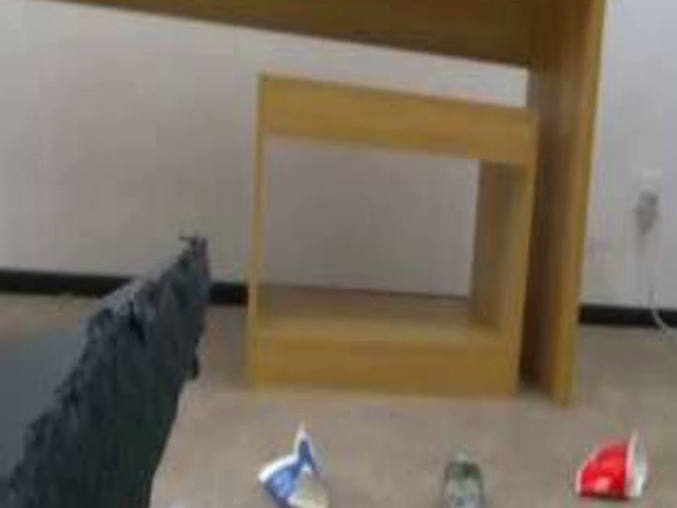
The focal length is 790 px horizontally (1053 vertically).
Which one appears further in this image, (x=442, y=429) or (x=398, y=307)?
(x=398, y=307)

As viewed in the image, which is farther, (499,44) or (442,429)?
(499,44)

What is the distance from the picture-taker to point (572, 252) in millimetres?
1571

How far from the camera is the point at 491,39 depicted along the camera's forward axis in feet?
6.046

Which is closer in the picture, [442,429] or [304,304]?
[442,429]

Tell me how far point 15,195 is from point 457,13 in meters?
1.127

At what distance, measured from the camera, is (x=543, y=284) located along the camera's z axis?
1.695 m

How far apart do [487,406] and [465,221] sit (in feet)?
2.172

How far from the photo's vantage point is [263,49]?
82.44 inches

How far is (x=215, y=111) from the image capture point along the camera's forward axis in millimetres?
2094

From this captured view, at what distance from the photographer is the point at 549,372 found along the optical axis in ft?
5.358

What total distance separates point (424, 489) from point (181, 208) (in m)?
1.088

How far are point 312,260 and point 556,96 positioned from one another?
767 millimetres

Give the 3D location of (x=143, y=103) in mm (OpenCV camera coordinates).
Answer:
(-475, -283, 2075)

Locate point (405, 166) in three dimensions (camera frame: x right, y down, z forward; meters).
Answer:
(0.190, -0.180, 2.152)

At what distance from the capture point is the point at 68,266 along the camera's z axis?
82.14 inches

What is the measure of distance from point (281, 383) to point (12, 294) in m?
0.842

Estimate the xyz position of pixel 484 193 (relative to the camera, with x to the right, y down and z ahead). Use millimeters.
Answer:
(358, -109, 1872)

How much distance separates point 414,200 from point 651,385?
0.741 meters

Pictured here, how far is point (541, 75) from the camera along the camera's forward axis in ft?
5.770

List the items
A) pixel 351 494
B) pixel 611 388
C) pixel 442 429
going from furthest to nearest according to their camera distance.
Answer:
pixel 611 388
pixel 442 429
pixel 351 494

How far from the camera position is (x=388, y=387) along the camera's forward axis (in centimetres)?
159.8

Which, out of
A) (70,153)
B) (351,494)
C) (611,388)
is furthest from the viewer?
(70,153)
